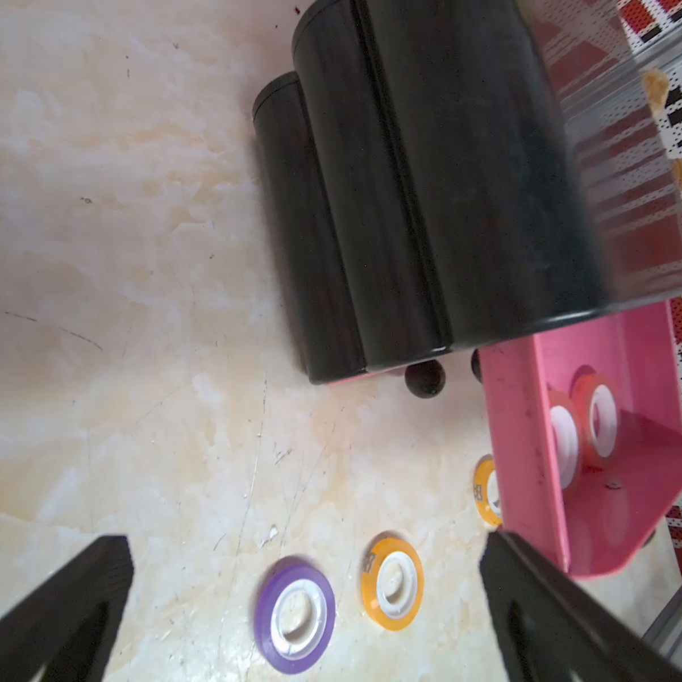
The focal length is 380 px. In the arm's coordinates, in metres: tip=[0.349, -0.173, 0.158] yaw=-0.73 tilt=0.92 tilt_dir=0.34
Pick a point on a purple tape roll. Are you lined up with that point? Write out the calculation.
Purple tape roll: pixel (294, 647)
Where the gripper would land, going straight down: (165, 503)
Gap right in the picture: about 0.081 m
Gap up in the picture: about -0.079 m
Picture right, in the arm's axes = (cos(yaw), sin(yaw)) = (cos(-0.73), sin(-0.73)) = (0.745, -0.667)
Picture up, in the arm's axes = (-sin(yaw), cos(yaw)) = (0.667, 0.745)
Move = gap right * picture right + gap up * picture up = 0.081 * (0.745, -0.667) + (-0.079) * (0.667, 0.745) = (0.008, -0.113) m
Goal = tip + move = (0.349, -0.173) + (0.008, -0.113) = (0.357, -0.286) m
Distance to move = sqrt(0.008^2 + (-0.113)^2) = 0.113 m
Lined up (within 0.02 m)? 0.113 >= 0.02, so no
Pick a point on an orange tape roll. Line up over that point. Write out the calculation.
Orange tape roll: pixel (392, 581)
Where the gripper would land, going straight down: (165, 503)
Gap right in the picture: about 0.167 m
Gap up in the picture: about -0.058 m
Picture right, in the arm's axes = (cos(yaw), sin(yaw)) = (cos(-0.73), sin(-0.73)) = (0.745, -0.667)
Picture up, in the arm's axes = (-sin(yaw), cos(yaw)) = (0.667, 0.745)
Move = gap right * picture right + gap up * picture up = 0.167 * (0.745, -0.667) + (-0.058) * (0.667, 0.745) = (0.086, -0.155) m
Goal = tip + move = (0.349, -0.173) + (0.086, -0.155) = (0.435, -0.328) m
Distance to move = sqrt(0.086^2 + (-0.155)^2) = 0.177 m
Lined up before moving (within 0.02 m)? 0.177 >= 0.02, so no
